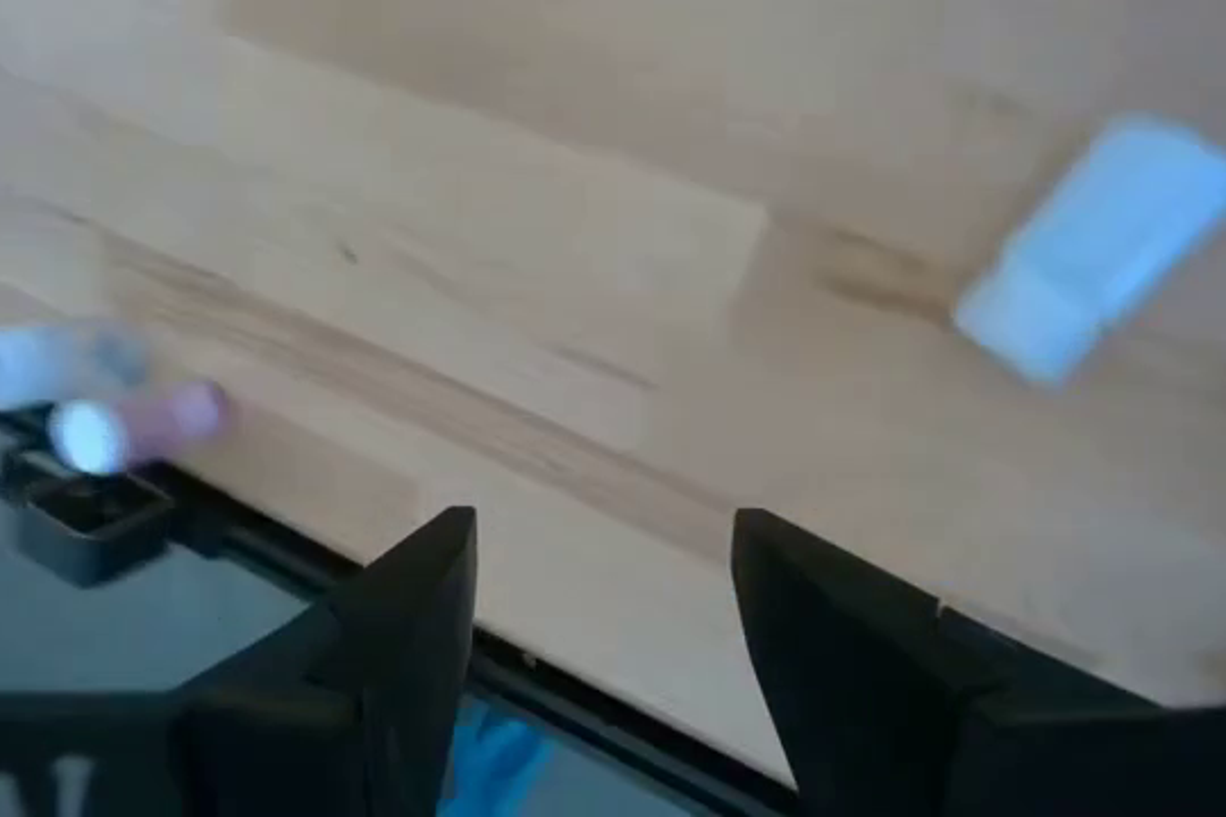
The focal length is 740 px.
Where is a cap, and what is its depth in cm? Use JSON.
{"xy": [1015, 316], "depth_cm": 19.0}
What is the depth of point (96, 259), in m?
0.333
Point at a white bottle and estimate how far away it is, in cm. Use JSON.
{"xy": [1152, 189], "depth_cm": 17.6}
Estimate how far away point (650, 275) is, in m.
0.249
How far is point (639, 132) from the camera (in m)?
0.240
